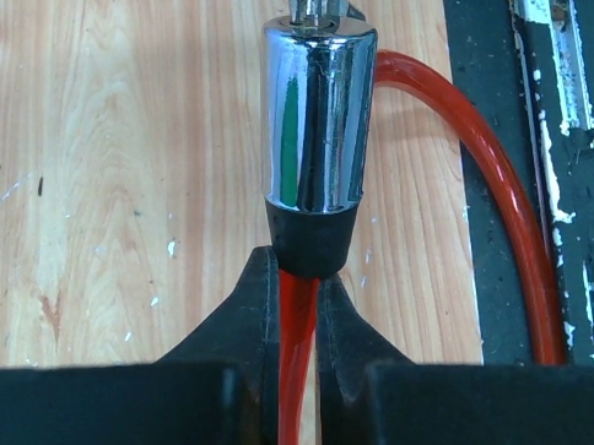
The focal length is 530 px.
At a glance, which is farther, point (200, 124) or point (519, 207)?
point (200, 124)

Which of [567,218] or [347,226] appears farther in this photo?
[567,218]

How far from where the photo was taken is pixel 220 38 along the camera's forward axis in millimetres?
265

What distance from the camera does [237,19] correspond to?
26.4 centimetres

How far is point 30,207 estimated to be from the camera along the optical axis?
0.278 metres

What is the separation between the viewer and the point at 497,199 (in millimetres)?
223

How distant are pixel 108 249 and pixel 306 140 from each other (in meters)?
0.180

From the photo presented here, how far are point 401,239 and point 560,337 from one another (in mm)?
75

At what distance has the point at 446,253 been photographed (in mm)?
222

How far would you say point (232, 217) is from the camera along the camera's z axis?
0.817 feet

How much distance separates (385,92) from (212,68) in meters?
0.088

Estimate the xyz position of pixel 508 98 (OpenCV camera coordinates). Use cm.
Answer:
(9.9, -5.8, 24.3)

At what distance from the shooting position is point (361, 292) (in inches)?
9.01

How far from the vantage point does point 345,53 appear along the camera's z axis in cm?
10.2

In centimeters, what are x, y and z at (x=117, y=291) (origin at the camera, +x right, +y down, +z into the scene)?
(-8.7, 3.3, 25.8)

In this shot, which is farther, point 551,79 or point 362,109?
point 551,79

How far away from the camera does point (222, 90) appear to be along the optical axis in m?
0.260

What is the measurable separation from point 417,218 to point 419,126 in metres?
0.041

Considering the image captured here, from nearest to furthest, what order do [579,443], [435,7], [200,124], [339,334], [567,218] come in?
[579,443]
[339,334]
[567,218]
[435,7]
[200,124]

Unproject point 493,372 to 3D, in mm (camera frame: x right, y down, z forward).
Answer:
(13, 10, 35)

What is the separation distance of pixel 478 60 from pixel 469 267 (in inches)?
4.04

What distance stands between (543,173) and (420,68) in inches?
2.74

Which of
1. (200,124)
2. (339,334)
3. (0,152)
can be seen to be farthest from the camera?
(0,152)
